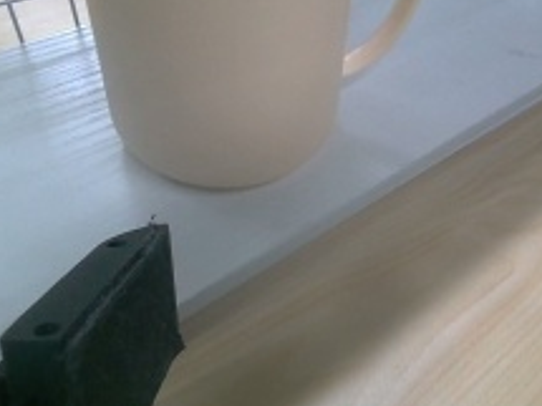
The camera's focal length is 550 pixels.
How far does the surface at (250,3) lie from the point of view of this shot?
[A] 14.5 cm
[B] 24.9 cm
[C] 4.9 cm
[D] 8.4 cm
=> [A]
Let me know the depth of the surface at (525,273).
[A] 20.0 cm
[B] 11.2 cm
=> [A]
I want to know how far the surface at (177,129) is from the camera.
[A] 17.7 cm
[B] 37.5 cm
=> [A]
